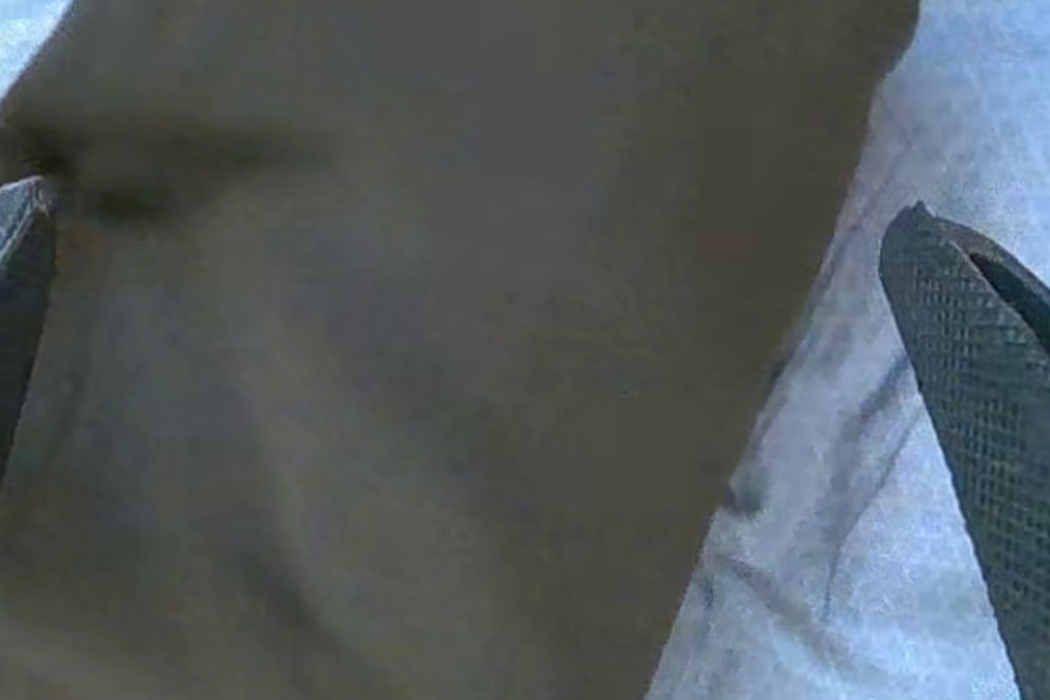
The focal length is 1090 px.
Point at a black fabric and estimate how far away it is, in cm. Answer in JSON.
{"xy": [435, 107], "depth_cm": 26.7}
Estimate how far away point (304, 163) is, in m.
0.27
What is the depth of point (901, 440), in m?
0.32
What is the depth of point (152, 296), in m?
0.28
